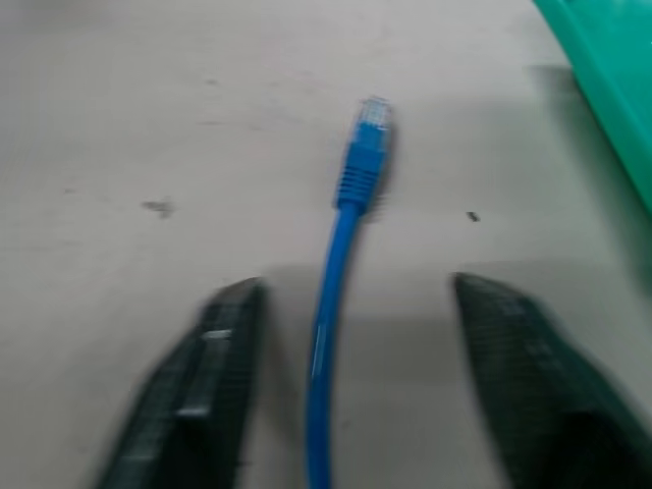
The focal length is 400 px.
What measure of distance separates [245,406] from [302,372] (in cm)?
2.0

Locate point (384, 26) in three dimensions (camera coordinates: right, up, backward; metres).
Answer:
(0.026, 0.088, -0.162)

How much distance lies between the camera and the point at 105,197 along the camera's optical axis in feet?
0.39

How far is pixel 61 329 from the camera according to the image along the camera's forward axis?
0.323 ft

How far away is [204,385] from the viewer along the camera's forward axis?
65 millimetres

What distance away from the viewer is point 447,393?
0.295ft

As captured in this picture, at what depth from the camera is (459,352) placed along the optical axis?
96mm

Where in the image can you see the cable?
(331, 288)

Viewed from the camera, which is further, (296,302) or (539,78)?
(539,78)

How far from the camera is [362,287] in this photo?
0.11m

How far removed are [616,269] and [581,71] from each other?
0.07 metres

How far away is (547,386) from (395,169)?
0.08 metres

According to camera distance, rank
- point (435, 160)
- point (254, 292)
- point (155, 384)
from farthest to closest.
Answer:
point (435, 160)
point (254, 292)
point (155, 384)

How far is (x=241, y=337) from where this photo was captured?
0.08 metres

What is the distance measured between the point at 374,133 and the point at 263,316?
64 millimetres

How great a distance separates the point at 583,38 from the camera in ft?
0.41

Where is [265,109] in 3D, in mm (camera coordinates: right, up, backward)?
(-19, 46, -136)

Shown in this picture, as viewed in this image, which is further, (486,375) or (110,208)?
(110,208)
